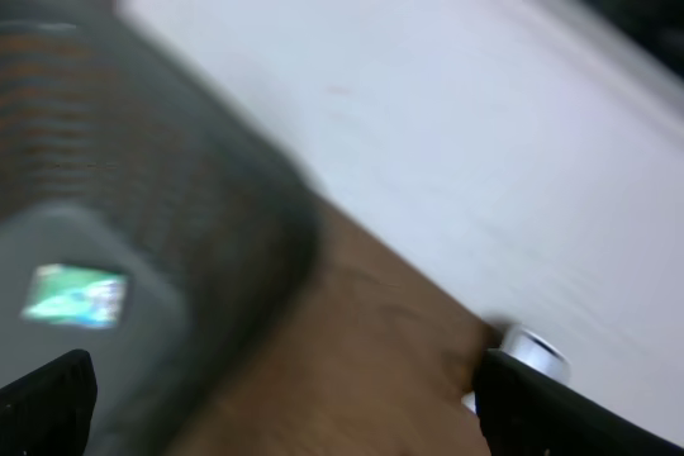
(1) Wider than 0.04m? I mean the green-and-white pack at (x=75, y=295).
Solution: Yes
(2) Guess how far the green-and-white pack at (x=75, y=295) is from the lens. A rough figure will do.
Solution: About 43cm
